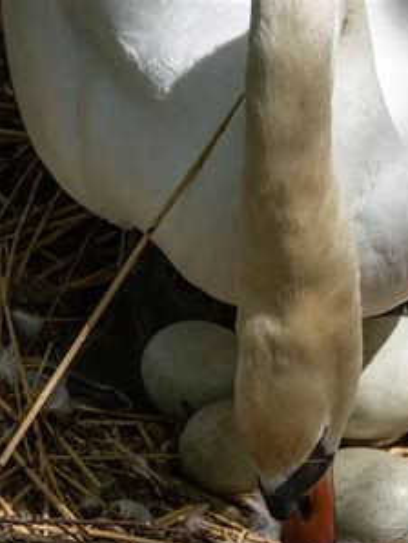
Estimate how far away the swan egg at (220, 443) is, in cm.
371.5
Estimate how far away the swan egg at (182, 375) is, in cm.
386.5
